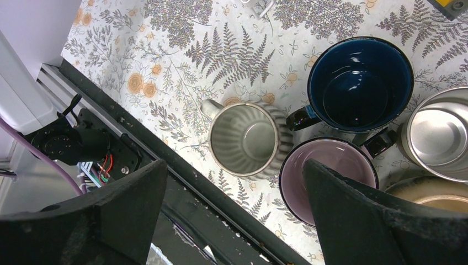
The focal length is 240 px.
What is the fingertip distance to the navy mug located at (361,77)?
Answer: Estimated at 22.2 centimeters.
How much more forward travel do the fingers need to be level with the mauve mug located at (345,157)?
Answer: Something like 4.9 centimeters.
Which sits nearest the claw tips: the ribbed grey-white ceramic mug located at (250,135) or the steel mug located at (434,143)?
Answer: That's the ribbed grey-white ceramic mug.
